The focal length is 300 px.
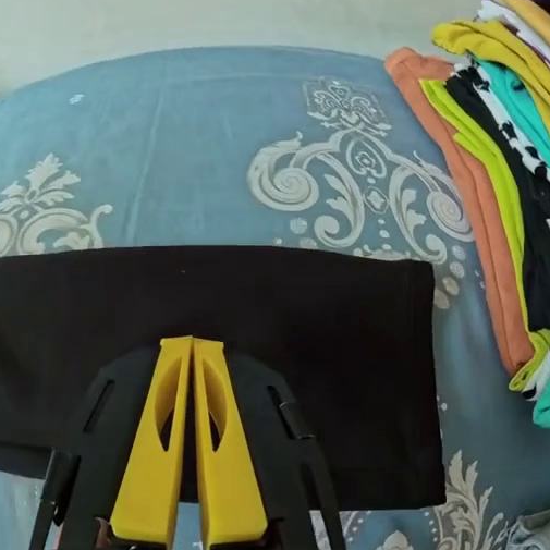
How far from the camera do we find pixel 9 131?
0.318 m

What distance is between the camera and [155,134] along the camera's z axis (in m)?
0.292

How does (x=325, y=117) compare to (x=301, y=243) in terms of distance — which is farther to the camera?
(x=325, y=117)

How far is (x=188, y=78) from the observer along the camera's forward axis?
0.346 m

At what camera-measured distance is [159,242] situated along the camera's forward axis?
0.756 feet

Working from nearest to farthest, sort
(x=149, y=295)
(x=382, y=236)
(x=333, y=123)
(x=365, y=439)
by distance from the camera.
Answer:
1. (x=365, y=439)
2. (x=149, y=295)
3. (x=382, y=236)
4. (x=333, y=123)

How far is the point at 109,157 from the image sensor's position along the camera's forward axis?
0.277 meters

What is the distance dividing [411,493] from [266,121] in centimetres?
33.6

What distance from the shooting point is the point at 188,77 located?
347 millimetres

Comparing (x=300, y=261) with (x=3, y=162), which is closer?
(x=300, y=261)

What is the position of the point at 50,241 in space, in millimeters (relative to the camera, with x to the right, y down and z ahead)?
(-198, -42, 229)

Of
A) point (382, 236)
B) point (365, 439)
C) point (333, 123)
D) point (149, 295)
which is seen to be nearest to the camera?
point (365, 439)

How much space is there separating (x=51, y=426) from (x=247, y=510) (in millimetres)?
184

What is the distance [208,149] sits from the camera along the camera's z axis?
281 millimetres

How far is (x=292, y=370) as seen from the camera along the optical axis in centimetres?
18.5

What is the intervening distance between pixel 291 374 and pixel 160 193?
0.611 ft

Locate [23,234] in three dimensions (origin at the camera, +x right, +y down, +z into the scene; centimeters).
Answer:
(-23.8, -5.5, 23.2)

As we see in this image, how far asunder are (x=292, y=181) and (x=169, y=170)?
0.361ft

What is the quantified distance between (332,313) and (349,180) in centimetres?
13.1

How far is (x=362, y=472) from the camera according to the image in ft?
0.516

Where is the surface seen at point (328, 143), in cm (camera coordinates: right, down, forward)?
(5.6, -12.8, 29.4)

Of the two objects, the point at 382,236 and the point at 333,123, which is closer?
the point at 382,236

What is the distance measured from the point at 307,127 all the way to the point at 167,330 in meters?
0.242
